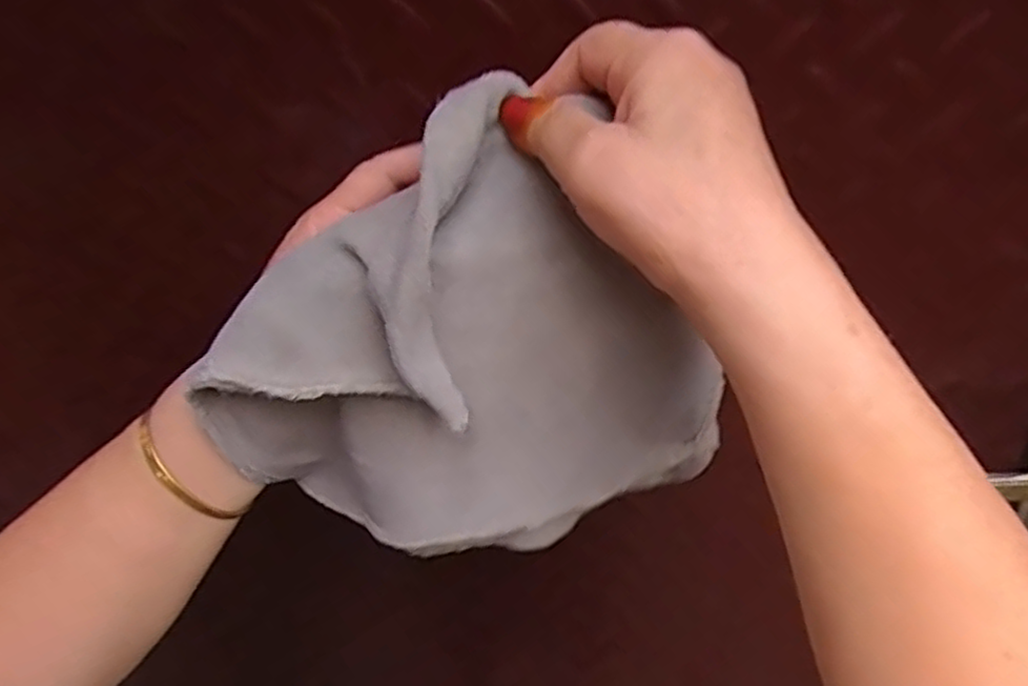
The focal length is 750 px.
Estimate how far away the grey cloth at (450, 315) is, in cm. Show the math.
Endpoints: (245, 476), (594, 235)
Physical size ≈ 17.7 cm
Apparent size = √((594 − 245)² + (476 − 235)²) = 424 px
Distance from the camera = focal length × physical size ÷ apparent size = 750 × 17.7 ÷ 424 = 31.3 cm
